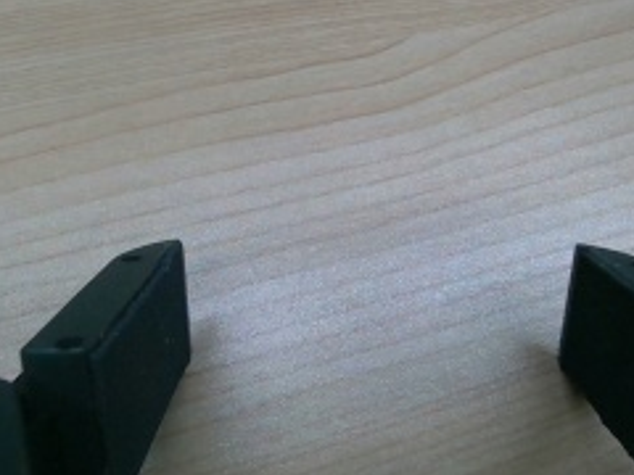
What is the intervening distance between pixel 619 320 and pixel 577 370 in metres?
0.029

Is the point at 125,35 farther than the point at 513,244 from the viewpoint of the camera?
Yes

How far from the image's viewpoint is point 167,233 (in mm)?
125

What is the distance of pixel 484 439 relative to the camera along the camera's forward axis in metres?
0.104

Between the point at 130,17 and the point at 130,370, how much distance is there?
4.61 inches

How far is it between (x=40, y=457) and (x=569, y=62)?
14.7 cm

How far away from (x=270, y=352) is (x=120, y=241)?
4.1cm

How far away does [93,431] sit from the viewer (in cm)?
6.4

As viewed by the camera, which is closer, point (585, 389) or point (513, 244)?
point (585, 389)

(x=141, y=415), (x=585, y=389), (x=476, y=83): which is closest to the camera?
(x=141, y=415)

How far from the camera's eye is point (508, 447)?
0.103 meters

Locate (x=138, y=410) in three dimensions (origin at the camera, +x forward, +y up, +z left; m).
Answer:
(0.074, -0.023, 0.023)

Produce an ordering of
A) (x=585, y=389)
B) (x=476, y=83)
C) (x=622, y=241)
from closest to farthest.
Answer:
1. (x=585, y=389)
2. (x=622, y=241)
3. (x=476, y=83)

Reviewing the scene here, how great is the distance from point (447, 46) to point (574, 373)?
9.0 centimetres

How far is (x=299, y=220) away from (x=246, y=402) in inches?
1.60

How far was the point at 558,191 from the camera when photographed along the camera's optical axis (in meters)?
0.130

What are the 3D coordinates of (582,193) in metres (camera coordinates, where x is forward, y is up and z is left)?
(0.129, 0.010, -0.060)

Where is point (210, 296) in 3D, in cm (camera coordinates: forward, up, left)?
(11.8, -1.2, 2.2)

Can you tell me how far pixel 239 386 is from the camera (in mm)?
109

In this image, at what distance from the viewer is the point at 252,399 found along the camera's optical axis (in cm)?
10.8

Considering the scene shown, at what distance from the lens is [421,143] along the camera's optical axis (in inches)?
5.37

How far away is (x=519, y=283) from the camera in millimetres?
119

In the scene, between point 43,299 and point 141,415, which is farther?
point 43,299
